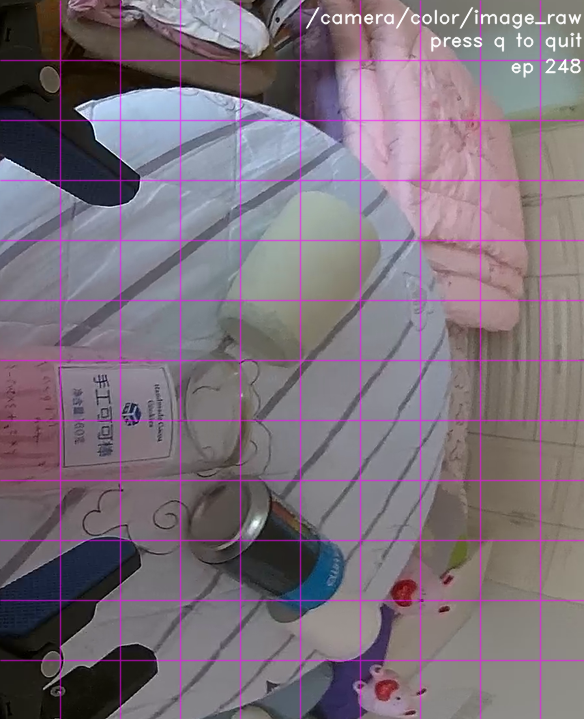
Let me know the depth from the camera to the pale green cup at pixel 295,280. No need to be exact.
229 mm
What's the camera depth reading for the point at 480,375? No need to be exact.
1877 mm
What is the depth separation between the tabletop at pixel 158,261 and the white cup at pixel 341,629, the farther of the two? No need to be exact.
51 mm
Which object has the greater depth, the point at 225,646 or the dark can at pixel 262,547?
the point at 225,646
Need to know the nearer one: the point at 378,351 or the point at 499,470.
the point at 378,351
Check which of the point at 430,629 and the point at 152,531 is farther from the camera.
the point at 430,629
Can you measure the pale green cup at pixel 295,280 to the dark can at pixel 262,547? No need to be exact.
156 mm
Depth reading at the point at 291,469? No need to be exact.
306 mm
